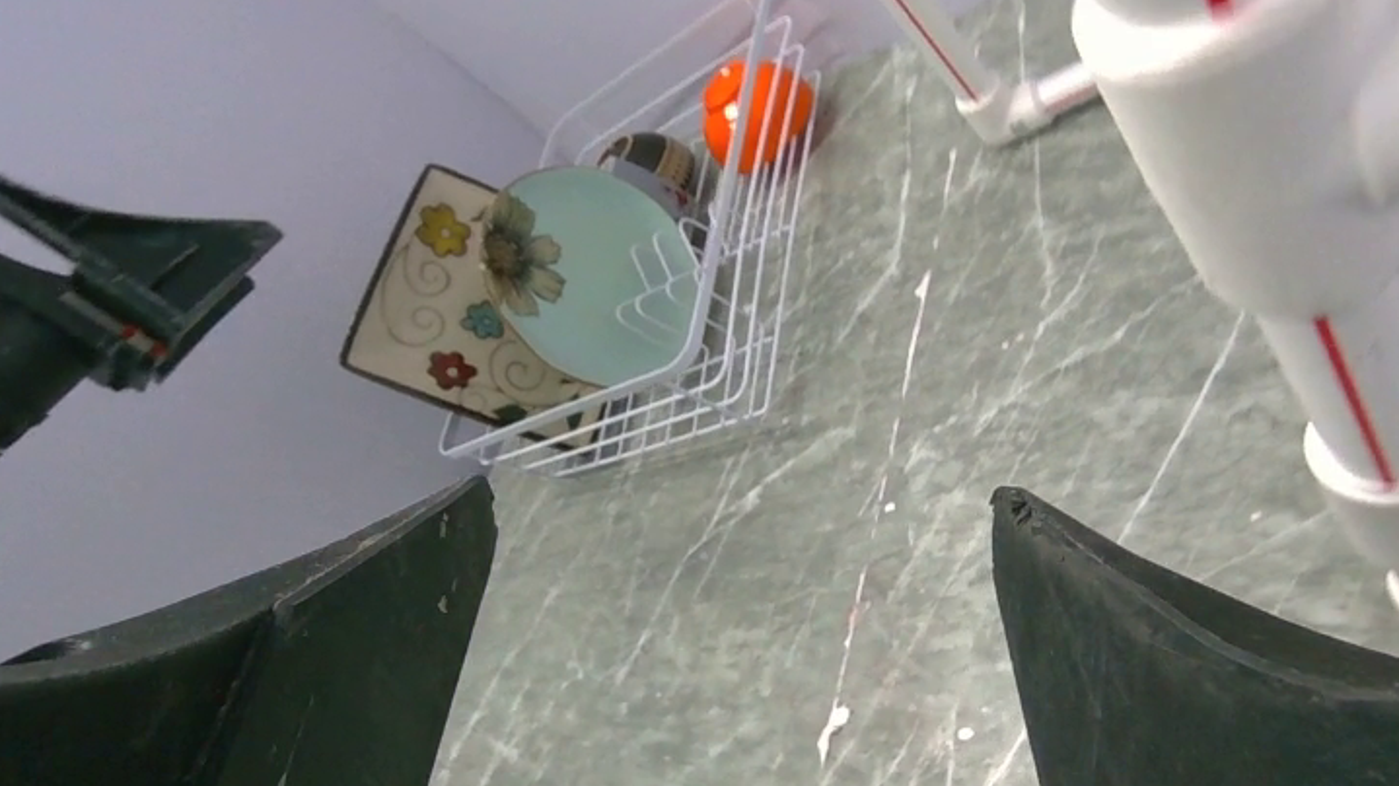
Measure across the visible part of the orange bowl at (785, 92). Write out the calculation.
Real size: about 10.0 cm
Edges: (711, 151), (790, 72)
Size in the image = sqrt((790 - 711)^2 + (151 - 72)^2) = 112 px
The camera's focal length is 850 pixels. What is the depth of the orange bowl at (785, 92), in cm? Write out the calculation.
Depth = focal length * real size / size in the image = 850 * 10.0 / 112 = 75.9 cm
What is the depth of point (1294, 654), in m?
0.07
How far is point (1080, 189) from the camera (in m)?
0.54
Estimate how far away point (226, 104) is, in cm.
78.8
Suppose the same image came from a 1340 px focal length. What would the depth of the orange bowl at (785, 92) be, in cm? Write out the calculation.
Depth = focal length * real size / size in the image = 1340 * 10.0 / 112 = 119.6 cm
